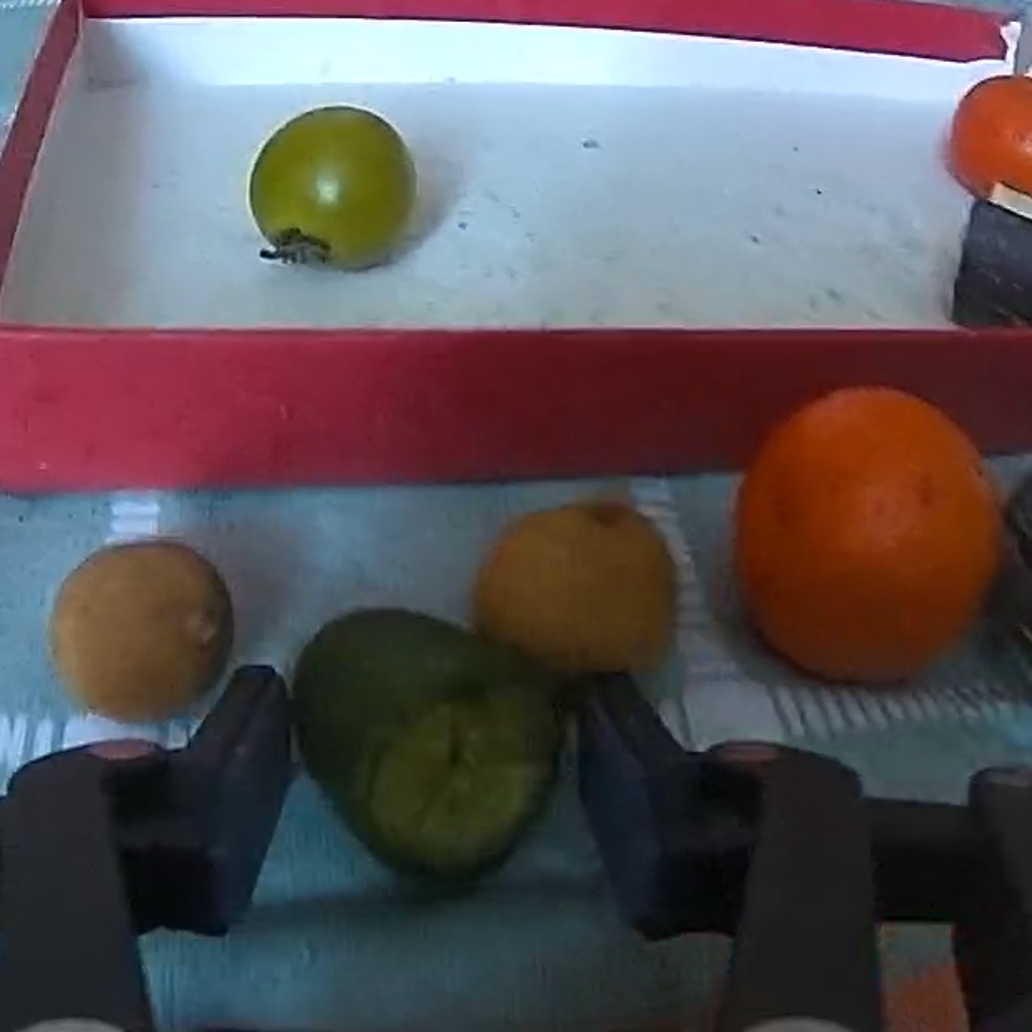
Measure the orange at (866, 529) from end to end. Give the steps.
Physical size ~ 4.3 cm
Opposite edges: (866, 389), (866, 681)
Apparent size = 681 - 389 = 292 px
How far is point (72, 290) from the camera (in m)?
0.250
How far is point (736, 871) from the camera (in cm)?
9.6
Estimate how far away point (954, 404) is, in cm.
21.6
